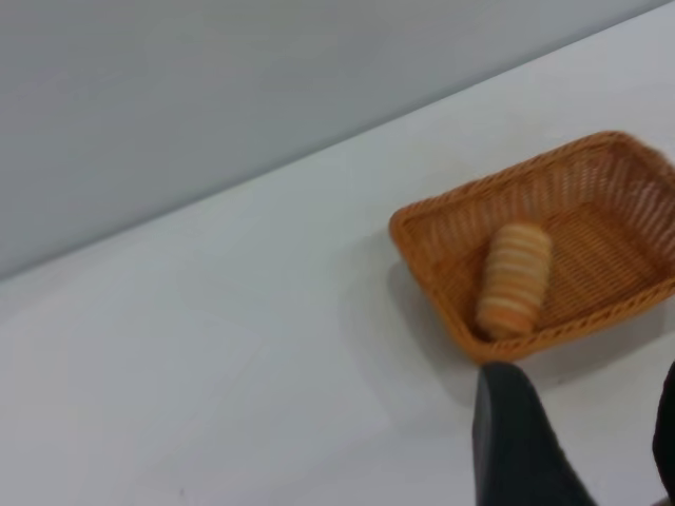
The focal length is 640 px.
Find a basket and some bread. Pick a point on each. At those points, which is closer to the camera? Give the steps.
Basket: pixel (590, 201), depth ≈ 73.7 cm
Bread: pixel (514, 278), depth ≈ 63.6 cm
Depths: 63.6 < 73.7
Closer: bread
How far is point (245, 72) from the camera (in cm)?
80.2
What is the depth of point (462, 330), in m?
0.563
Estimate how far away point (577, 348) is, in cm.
64.1
